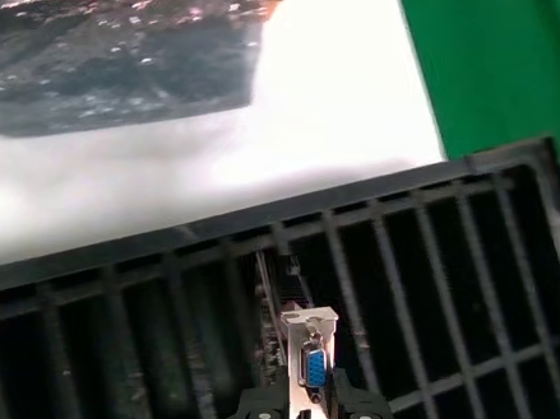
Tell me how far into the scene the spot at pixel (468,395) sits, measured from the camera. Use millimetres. ~376 millimetres
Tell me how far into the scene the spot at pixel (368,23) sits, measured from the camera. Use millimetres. ~546 millimetres
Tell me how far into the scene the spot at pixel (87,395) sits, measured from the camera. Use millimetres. ~333 millimetres
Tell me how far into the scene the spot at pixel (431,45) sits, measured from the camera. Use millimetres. ~903 millimetres
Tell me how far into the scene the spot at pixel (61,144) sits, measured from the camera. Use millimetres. ~441 millimetres
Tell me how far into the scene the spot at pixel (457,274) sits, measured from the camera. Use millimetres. ~404 millimetres
